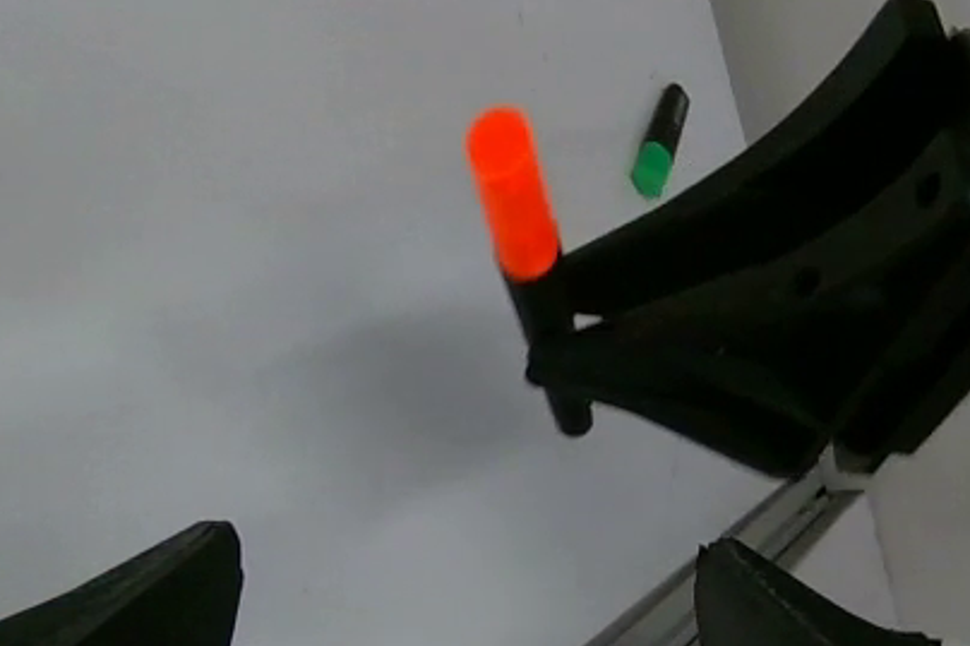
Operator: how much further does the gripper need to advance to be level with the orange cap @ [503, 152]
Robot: About 10.7cm, forward only.
